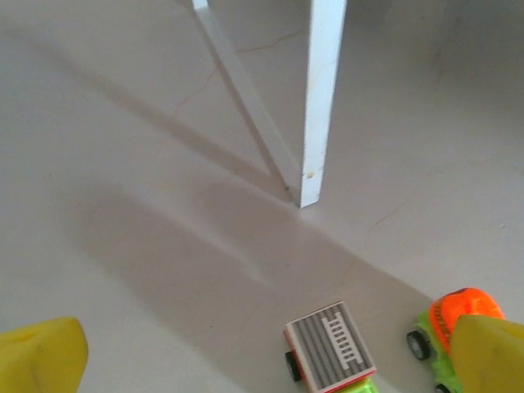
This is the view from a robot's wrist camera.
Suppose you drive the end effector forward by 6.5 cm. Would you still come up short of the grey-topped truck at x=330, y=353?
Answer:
no
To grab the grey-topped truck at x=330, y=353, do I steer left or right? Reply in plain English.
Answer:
From the hand's current position, the grey-topped truck at x=330, y=353 is to the right.
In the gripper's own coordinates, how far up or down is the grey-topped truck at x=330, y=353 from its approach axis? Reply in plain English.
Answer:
In the gripper frame, the vertical correction needed to align with the grey-topped truck at x=330, y=353 is 4.3 cm down.
